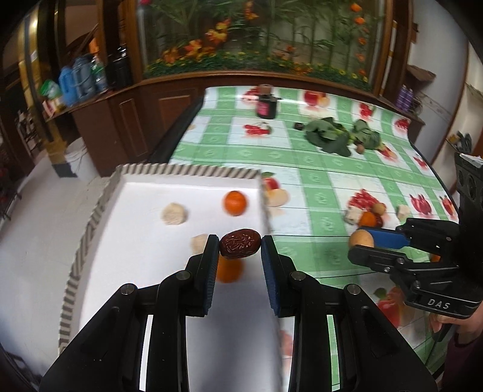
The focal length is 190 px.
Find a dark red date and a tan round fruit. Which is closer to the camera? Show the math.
Dark red date: pixel (242, 242), depth ≈ 11.8 cm
Tan round fruit: pixel (361, 237), depth ≈ 13.8 cm
Depths: 11.8 < 13.8
Closer: dark red date
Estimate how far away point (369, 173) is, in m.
0.329
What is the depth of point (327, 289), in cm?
7.2
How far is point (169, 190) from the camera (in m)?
0.265
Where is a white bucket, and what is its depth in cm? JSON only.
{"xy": [81, 162], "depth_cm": 119.6}
